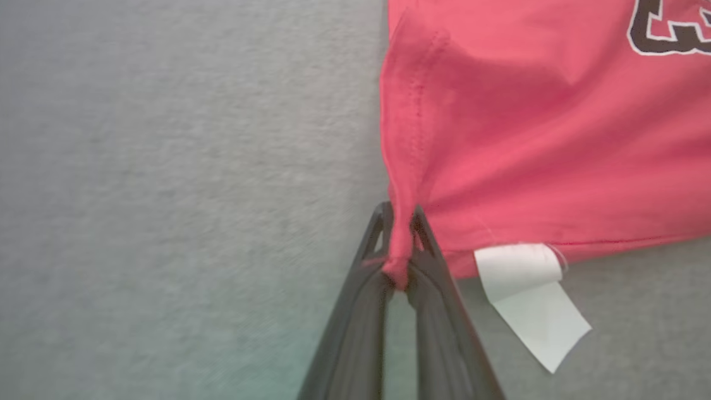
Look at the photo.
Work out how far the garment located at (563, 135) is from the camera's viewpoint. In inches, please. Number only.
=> 5.5
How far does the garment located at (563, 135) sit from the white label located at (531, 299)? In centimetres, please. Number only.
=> 7.3
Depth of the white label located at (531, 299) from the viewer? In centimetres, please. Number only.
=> 12.7
